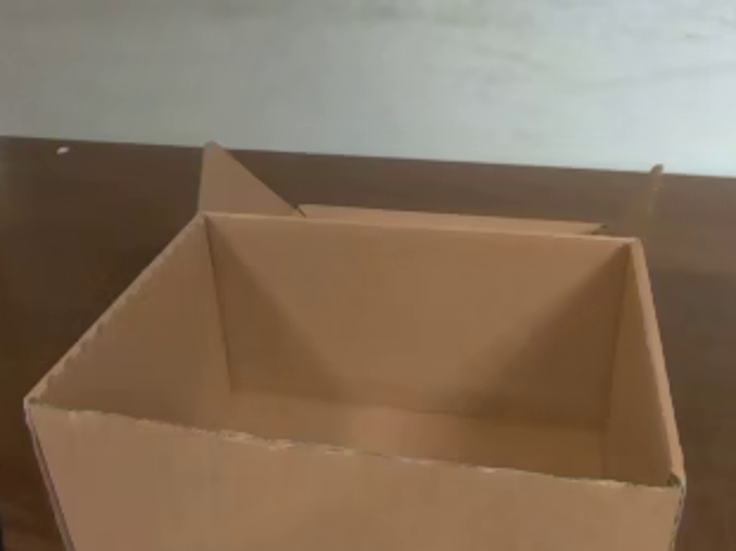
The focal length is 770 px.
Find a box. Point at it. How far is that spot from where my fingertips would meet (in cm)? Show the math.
Where the fingertips would meet: at (378, 512), depth: about 9.5 cm
Box: at (352, 428), depth: about 36.6 cm
Forward = object depth - fingertip depth = 36.6 - 9.5 = 27.1 cm
Right of the fingertips: about -1.5 cm
Down from the fingertips: about 5.6 cm
Total distance = sqrt(forward^2 + right^2 + down^2) = sqrt(27.1^2 + (-1.5)^2 + 5.6^2) = 27.7 cm
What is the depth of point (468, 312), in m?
0.353
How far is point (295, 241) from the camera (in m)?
0.357
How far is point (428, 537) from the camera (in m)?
0.227
